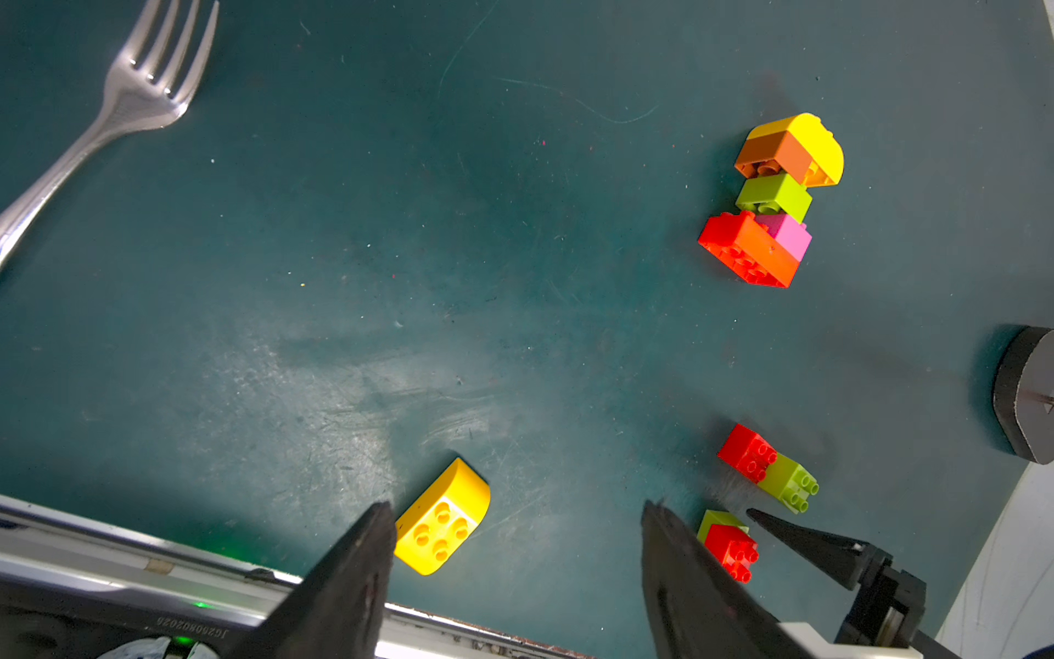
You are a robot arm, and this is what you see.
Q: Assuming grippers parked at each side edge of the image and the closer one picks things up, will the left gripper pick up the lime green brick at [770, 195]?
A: No.
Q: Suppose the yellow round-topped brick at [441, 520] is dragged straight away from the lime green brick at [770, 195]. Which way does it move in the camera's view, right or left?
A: Left.
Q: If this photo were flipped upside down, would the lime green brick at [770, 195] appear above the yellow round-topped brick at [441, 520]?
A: No.
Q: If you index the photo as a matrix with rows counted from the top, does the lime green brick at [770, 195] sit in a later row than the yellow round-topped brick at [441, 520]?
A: No.
